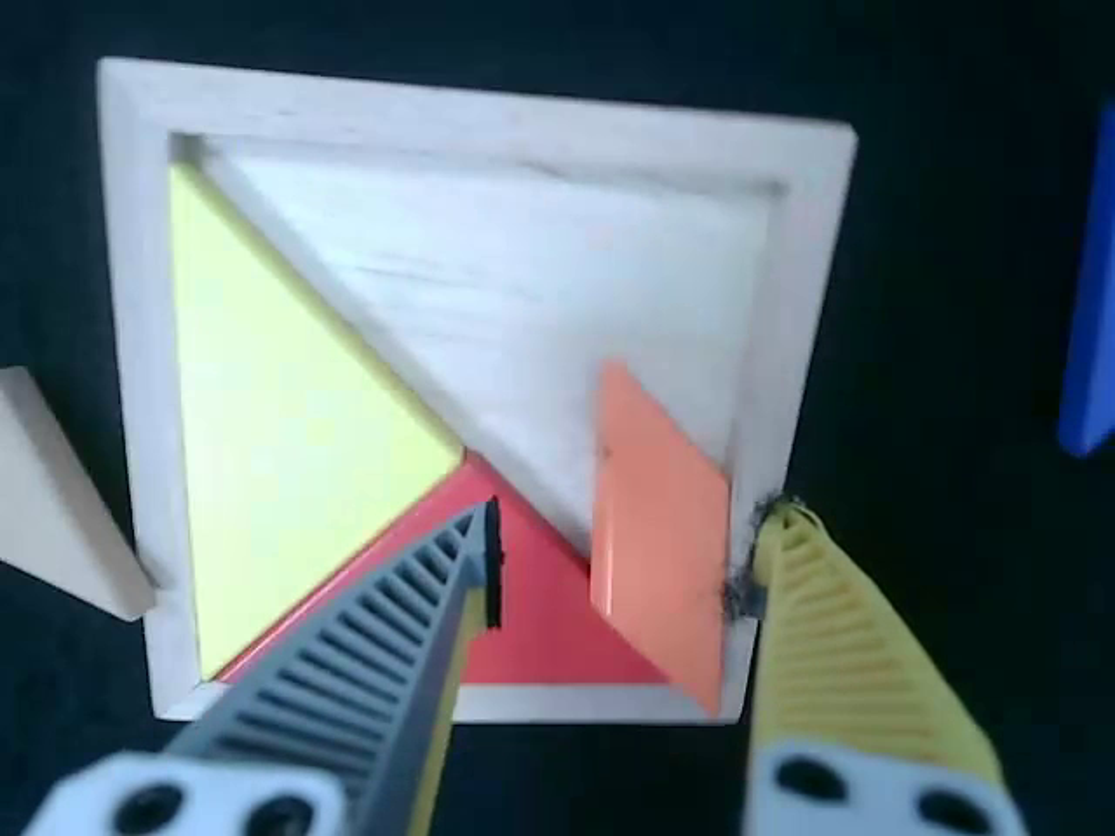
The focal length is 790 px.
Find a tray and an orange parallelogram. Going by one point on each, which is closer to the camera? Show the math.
Tray: pixel (490, 122), depth ≈ 12.7 cm
Orange parallelogram: pixel (662, 525), depth ≈ 14.9 cm
Compare the depths: 12.7 < 14.9
Answer: tray
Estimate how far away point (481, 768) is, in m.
0.169
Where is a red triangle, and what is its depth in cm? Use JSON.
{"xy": [558, 629], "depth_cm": 15.4}
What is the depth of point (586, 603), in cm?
15.2
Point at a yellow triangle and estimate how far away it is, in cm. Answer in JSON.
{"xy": [281, 401], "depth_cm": 13.8}
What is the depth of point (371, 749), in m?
0.081
